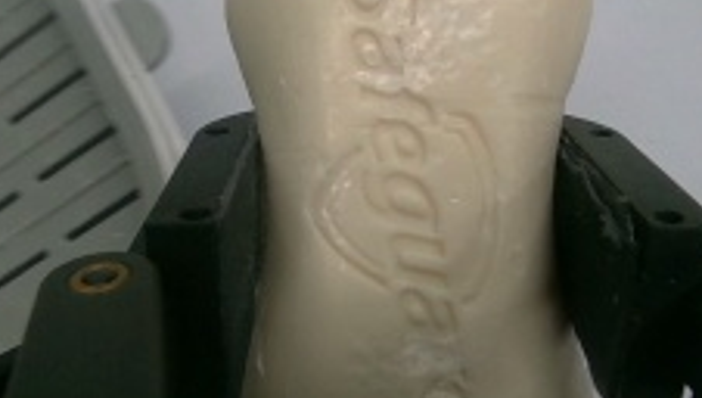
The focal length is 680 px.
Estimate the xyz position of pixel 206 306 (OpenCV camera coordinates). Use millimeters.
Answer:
(-15, 11, 72)

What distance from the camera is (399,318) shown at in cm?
7.6

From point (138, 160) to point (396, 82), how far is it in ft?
0.31

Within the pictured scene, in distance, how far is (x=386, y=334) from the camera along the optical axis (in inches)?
2.99

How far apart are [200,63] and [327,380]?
0.14 meters

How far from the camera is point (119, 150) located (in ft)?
0.52

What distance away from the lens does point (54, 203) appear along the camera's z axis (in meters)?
0.16

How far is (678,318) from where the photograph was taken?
0.07 m

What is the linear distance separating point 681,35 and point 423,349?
6.81 inches

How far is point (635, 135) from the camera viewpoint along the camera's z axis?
0.20 meters

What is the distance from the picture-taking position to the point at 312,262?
0.08 meters

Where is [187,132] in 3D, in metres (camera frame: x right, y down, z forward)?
(-0.048, -0.020, 0.198)

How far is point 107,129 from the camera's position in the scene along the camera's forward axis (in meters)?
0.16

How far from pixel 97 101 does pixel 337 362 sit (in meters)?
0.11

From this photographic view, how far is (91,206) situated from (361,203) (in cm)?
10.4

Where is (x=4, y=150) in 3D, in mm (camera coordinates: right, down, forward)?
(-84, -12, 164)

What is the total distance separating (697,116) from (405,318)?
16.4cm

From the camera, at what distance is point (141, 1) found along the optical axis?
0.20 metres
